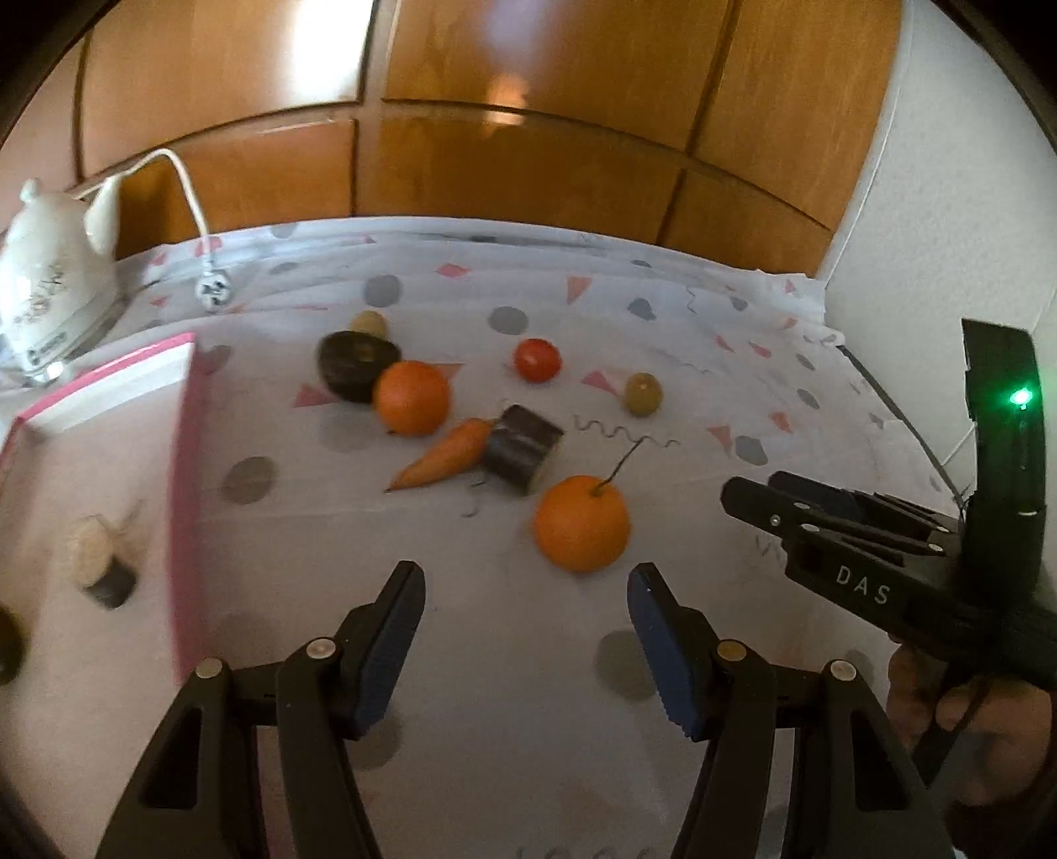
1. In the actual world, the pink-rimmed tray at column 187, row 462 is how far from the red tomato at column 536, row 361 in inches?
Roughly 8.1 in in a straight line.
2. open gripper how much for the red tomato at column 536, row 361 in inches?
Somewhere near 1.2 in.
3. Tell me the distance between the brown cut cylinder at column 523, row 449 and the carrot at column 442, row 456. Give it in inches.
About 1.5 in.
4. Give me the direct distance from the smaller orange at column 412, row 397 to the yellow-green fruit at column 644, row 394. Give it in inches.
Roughly 5.7 in.
